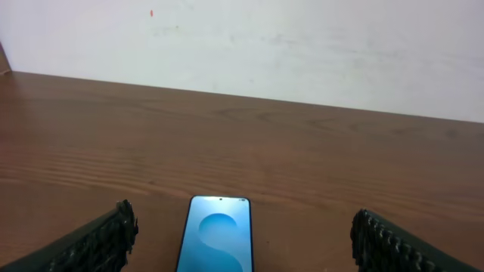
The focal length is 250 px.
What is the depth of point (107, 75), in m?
0.59
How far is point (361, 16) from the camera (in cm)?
52.3
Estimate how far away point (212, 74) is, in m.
0.59
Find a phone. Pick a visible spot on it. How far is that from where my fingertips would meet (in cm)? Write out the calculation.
Where the fingertips would meet: at (241, 223), depth ≈ 9.5 cm
Phone: at (215, 248), depth ≈ 25.2 cm
Ahead = object depth - fingertip depth = 25.2 - 9.5 = 15.7 cm
Right of the fingertips ≈ -2.8 cm
Down from the fingertips ≈ 8.2 cm
Straight-line distance = sqrt(ahead^2 + right^2 + down^2) = sqrt(15.7^2 + (-2.8)^2 + 8.2^2) = 17.9 cm
